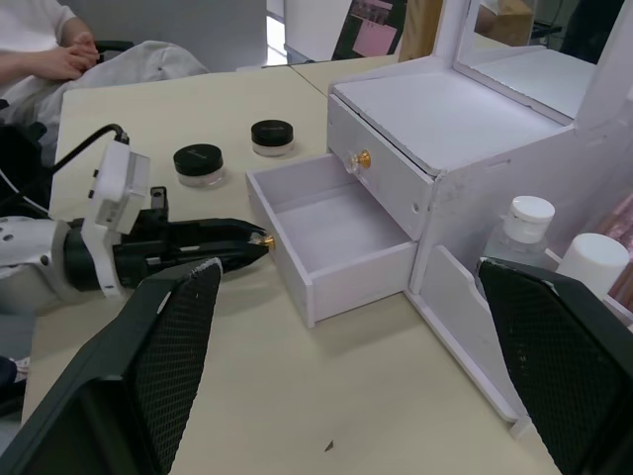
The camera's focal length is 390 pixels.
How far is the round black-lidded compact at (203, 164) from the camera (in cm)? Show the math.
Physical size ≈ 4.8 cm
Edges: (177, 168), (223, 162)
Size in the image = sqrt((223 - 177)^2 + (168 - 162)^2) = 46 px
Depth = focal length * physical size / size in the image = 390 * 4.8 / 46 = 40.7 cm
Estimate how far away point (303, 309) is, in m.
0.283
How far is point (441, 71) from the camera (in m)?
0.360
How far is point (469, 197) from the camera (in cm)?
24.9
